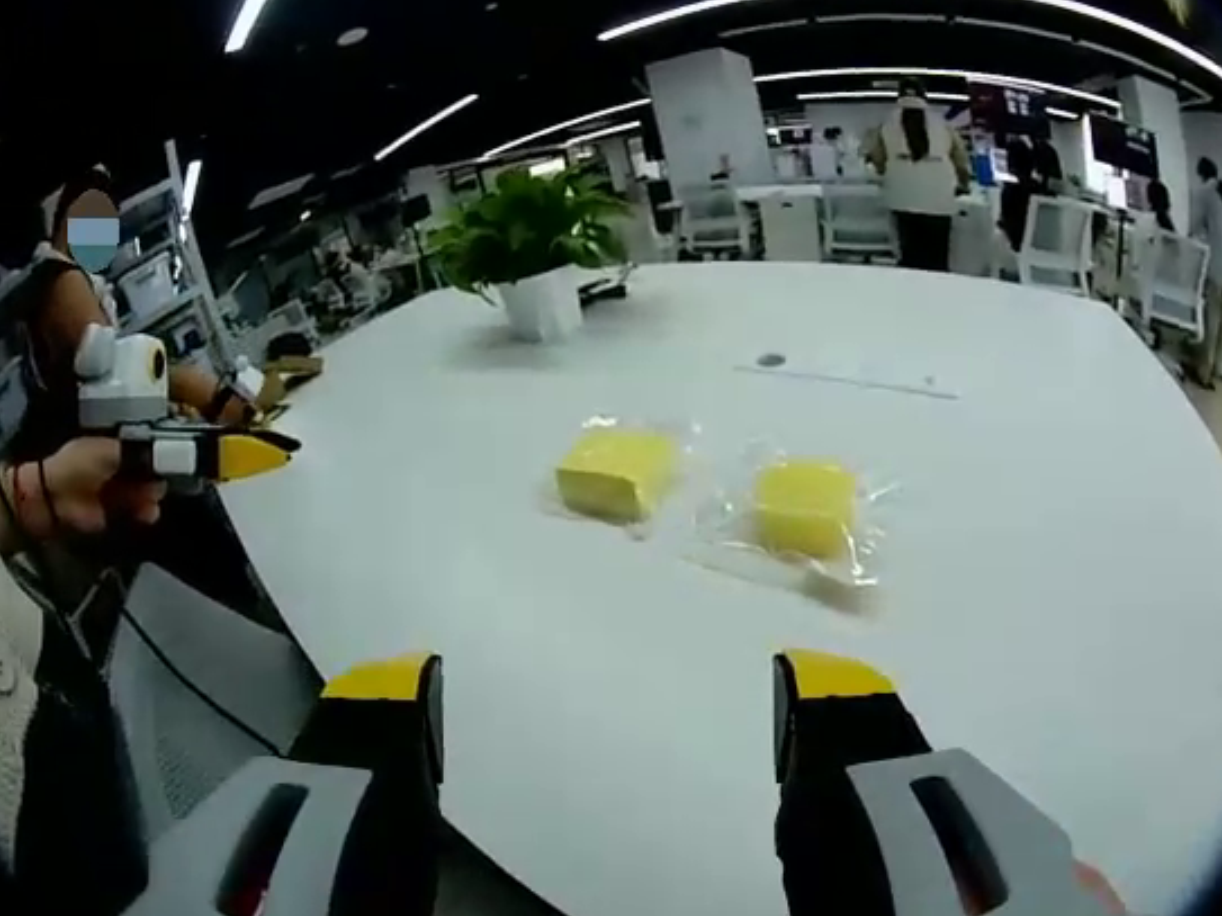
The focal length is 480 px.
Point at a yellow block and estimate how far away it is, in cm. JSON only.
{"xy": [615, 476], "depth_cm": 39.6}
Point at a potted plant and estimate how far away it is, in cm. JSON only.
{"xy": [520, 239], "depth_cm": 73.3}
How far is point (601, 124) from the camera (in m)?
4.974
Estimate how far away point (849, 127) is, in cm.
453.0
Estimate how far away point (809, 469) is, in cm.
34.4
